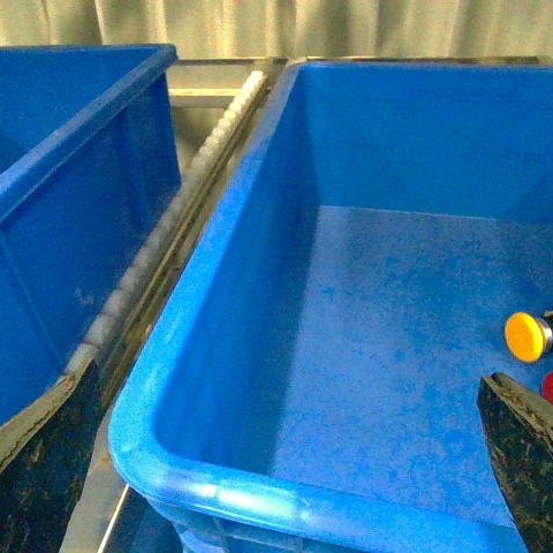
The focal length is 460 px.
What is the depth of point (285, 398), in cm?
36.2
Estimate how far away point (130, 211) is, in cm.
49.6
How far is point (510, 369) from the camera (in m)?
0.37
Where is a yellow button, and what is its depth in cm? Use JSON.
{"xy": [524, 334], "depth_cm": 36.2}
